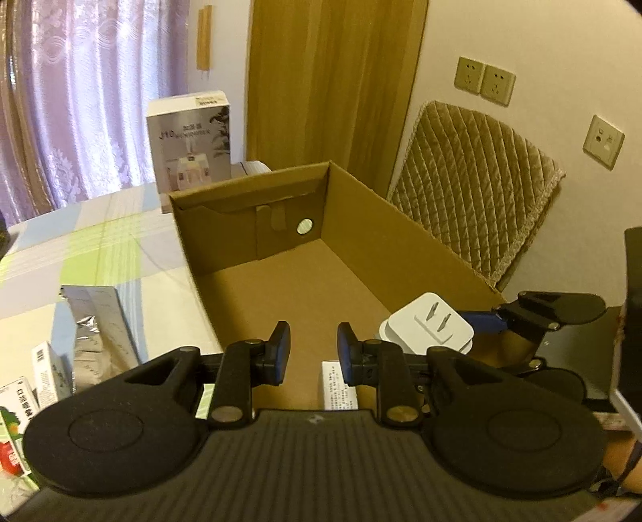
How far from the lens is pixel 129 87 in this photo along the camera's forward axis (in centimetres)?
95.8

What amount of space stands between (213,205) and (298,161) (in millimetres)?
451

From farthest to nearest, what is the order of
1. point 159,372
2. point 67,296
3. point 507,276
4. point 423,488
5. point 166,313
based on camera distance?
1. point 507,276
2. point 166,313
3. point 67,296
4. point 159,372
5. point 423,488

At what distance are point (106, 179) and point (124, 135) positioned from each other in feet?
0.81

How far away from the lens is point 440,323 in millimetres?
208

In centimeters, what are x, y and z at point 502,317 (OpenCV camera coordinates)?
(14.1, 4.6, 19.2)

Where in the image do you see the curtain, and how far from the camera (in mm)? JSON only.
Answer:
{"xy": [80, 100], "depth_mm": 866}

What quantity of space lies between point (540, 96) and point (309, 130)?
569mm

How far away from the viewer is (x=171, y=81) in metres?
1.05

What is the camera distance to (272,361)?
10.2cm

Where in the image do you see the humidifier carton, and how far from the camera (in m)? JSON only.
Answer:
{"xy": [191, 141], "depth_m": 0.416}

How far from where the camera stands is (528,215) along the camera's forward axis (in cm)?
51.6

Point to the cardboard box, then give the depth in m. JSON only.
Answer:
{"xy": [353, 257], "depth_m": 0.406}

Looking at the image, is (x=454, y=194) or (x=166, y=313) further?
(x=454, y=194)

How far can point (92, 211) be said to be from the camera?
463 millimetres

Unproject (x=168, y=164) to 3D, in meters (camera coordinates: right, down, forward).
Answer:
(-0.236, -0.146, 0.424)

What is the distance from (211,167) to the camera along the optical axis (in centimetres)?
46.1

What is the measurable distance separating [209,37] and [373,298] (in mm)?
864

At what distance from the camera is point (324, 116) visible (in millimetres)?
679

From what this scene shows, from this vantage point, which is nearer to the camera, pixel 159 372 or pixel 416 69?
pixel 159 372
